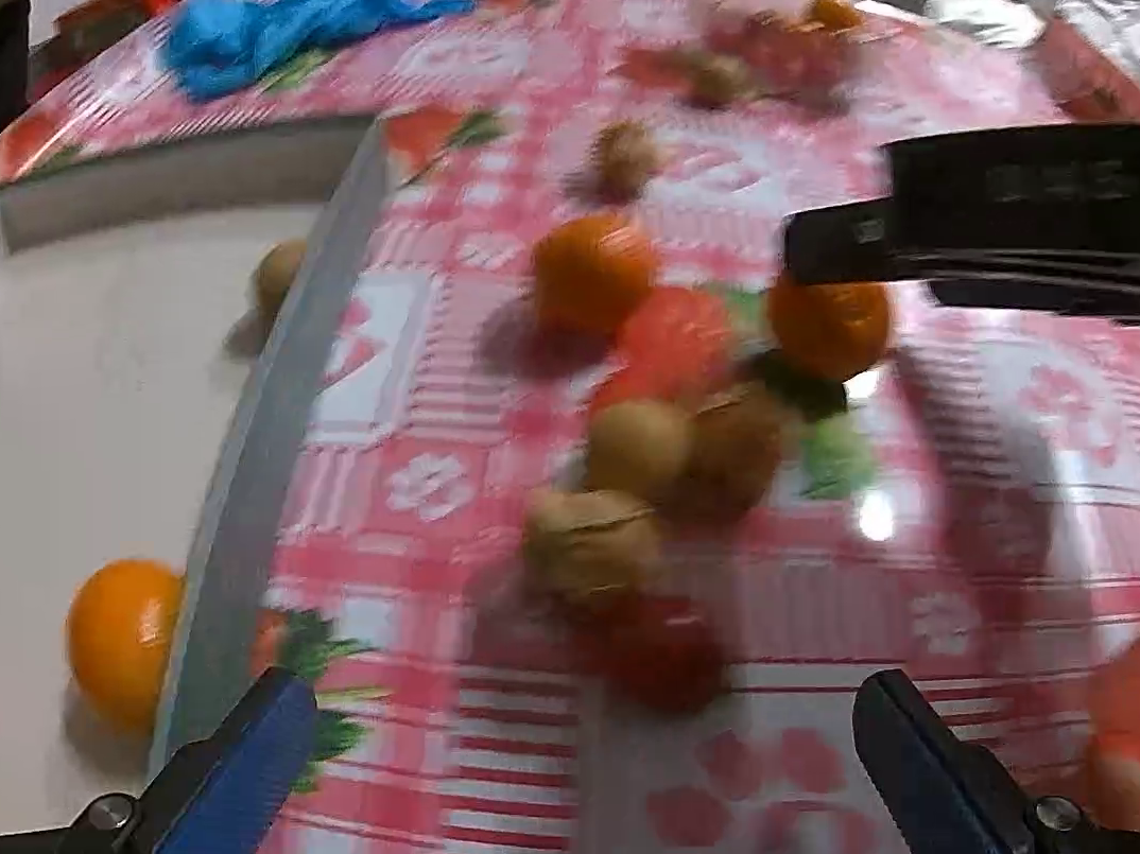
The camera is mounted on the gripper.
Do you know how wide the cherry tomato at pixel (658, 648) is? Reply in plain English.
Answer:
Maybe 2.1 cm.
The cherry tomato at pixel (658, 648) — depth? Reply in plain English.
Answer:
11.9 cm from the camera.
